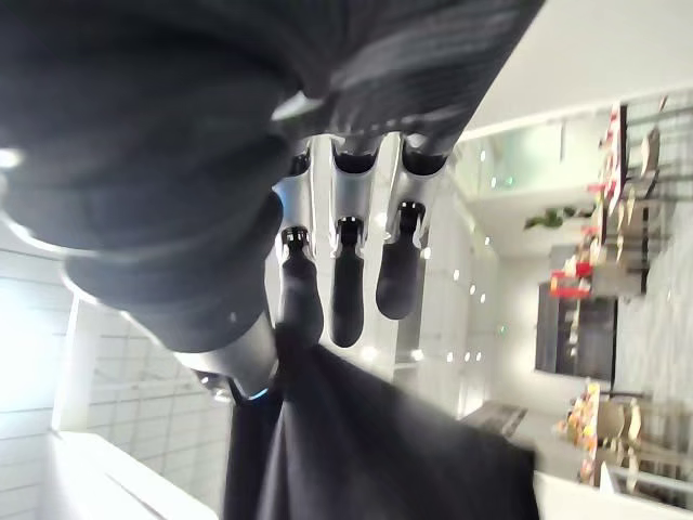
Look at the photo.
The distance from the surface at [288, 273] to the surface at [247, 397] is 48 millimeters.
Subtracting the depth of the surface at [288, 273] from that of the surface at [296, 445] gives -26 millimeters.
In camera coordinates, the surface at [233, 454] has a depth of 109 millimeters.
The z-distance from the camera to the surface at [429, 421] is 114 millimeters.
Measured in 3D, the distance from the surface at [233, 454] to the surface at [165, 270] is 78 millimeters.
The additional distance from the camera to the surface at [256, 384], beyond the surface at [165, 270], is 45 millimeters.
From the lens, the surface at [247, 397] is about 110 millimeters away.
